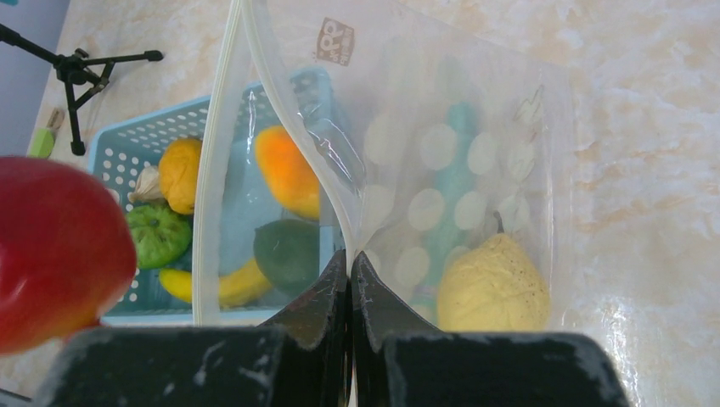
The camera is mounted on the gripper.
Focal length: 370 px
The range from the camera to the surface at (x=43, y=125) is 61.2 cm.
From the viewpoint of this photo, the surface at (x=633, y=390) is 25.4 cm away.
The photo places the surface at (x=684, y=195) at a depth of 26.8 cm.
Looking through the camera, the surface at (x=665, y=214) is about 27.0 cm away.
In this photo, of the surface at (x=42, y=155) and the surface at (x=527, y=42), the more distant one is the surface at (x=42, y=155).
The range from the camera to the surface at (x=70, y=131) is 58.0 cm.
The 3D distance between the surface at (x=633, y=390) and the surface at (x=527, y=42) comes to 29.5 cm.
